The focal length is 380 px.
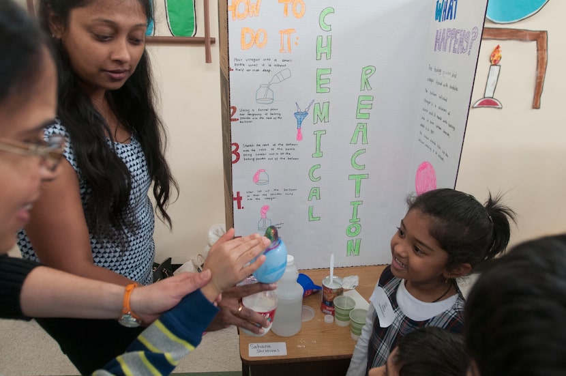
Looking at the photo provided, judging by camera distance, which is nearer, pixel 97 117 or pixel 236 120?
pixel 97 117

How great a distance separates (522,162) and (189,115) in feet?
6.76

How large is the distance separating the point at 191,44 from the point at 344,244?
1.40 metres

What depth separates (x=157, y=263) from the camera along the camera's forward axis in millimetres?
2486

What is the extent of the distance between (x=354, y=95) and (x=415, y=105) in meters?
0.23

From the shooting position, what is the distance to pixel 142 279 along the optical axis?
108cm

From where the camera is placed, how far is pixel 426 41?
127 cm

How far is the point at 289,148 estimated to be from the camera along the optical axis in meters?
1.32

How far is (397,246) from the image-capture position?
1.07 metres

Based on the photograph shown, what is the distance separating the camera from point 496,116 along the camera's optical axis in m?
2.26

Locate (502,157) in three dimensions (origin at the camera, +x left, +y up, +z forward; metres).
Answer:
(-1.37, 0.19, 2.36)

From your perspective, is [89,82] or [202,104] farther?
[202,104]

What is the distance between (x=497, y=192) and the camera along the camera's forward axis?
8.02ft

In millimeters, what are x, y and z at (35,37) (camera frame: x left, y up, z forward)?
(295, 178, 452)

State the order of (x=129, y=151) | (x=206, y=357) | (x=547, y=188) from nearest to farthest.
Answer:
(x=129, y=151) < (x=206, y=357) < (x=547, y=188)

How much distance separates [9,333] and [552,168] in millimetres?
3365

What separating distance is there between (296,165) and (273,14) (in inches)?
19.4

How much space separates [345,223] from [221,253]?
2.62ft

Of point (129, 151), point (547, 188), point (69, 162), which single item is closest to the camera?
point (69, 162)

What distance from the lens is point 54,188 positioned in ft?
2.48

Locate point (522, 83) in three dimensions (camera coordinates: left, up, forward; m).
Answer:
(-1.38, 0.60, 2.19)

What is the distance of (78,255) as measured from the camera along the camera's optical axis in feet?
2.69
